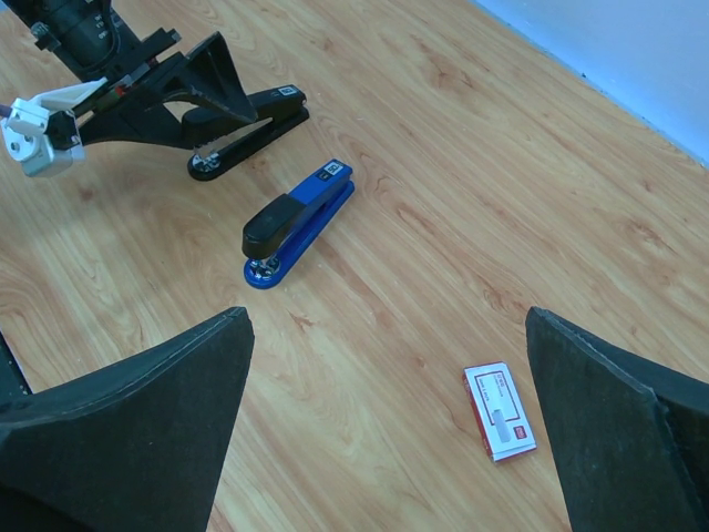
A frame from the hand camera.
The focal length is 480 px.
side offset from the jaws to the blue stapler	8.8 centimetres left
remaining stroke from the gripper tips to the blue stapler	20.5 centimetres
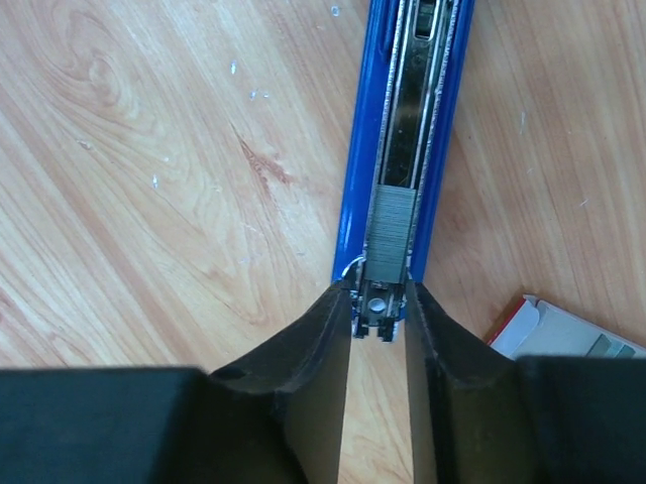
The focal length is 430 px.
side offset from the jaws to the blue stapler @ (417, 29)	1.7 centimetres right
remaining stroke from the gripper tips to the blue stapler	3.9 centimetres
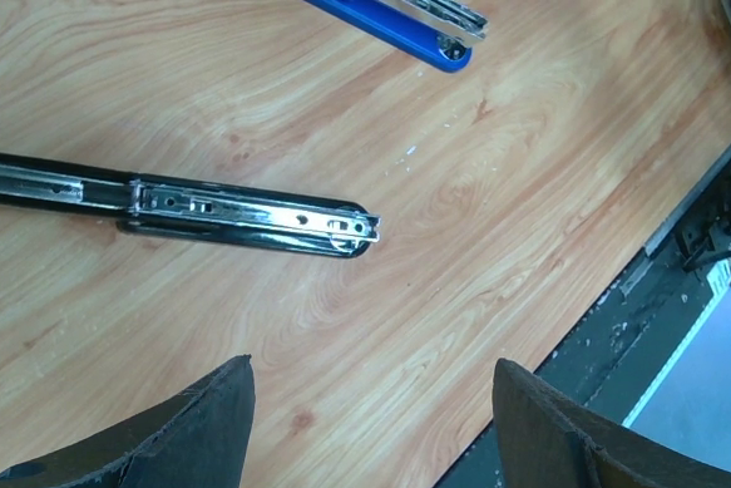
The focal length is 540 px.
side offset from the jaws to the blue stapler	3.8 centimetres right
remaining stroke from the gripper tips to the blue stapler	30.4 centimetres
